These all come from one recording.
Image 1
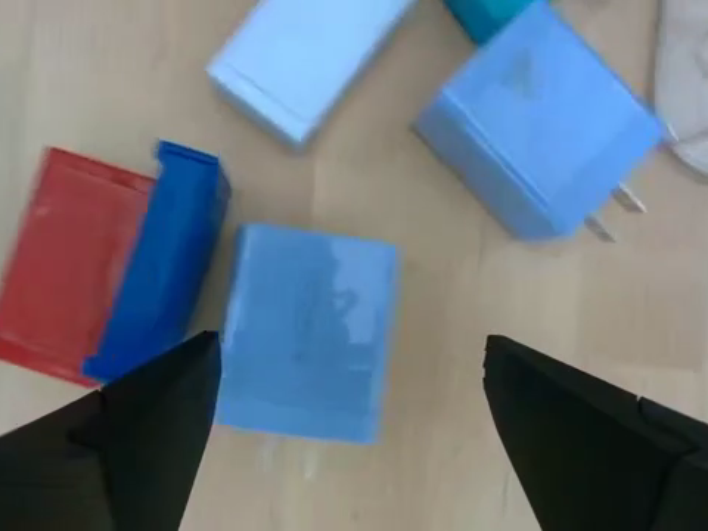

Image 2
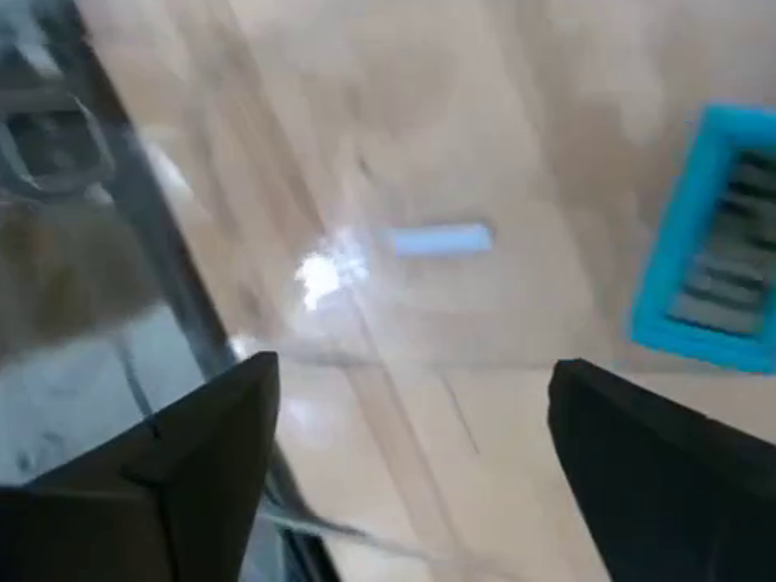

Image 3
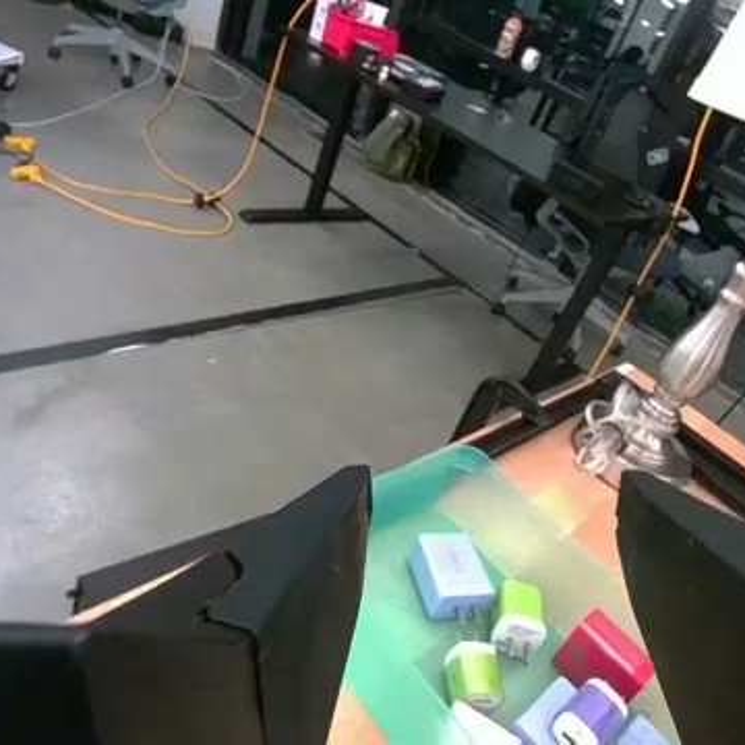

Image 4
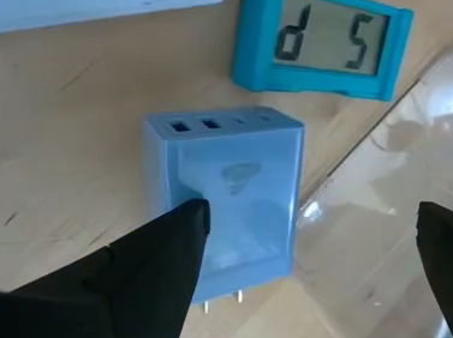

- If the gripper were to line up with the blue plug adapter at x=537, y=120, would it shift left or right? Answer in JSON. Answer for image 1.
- {"result": "right"}
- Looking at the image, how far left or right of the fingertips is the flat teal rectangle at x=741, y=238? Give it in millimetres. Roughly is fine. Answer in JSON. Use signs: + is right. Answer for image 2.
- {"right_mm": 91}
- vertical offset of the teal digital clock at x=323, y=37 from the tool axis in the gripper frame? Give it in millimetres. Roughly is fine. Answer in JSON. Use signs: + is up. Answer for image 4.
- {"up_mm": 46}
